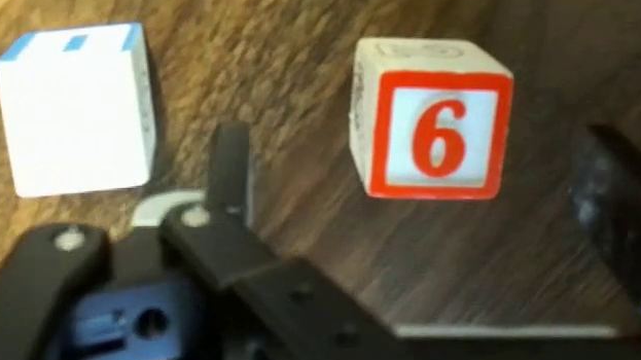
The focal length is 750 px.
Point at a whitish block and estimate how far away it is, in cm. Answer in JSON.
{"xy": [79, 115], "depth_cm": 16.0}
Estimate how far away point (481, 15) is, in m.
0.189
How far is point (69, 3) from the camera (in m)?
0.184
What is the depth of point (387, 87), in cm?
15.8
